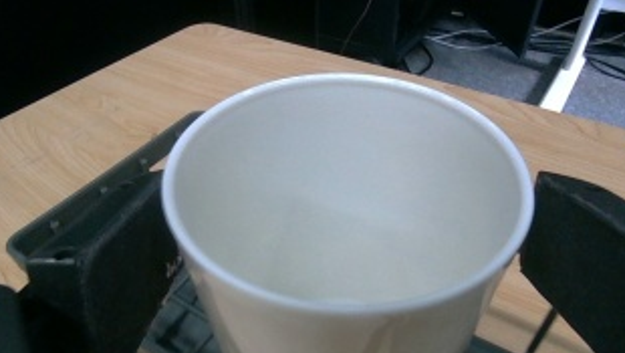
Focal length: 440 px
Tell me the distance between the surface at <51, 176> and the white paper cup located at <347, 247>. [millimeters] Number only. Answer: 277
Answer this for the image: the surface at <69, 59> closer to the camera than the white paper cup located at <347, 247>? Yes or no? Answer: No
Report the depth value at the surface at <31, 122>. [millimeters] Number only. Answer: 378
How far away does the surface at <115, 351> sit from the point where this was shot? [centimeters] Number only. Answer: 7
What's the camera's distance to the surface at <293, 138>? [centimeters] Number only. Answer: 11
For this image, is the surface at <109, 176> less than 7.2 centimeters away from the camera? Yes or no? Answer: No
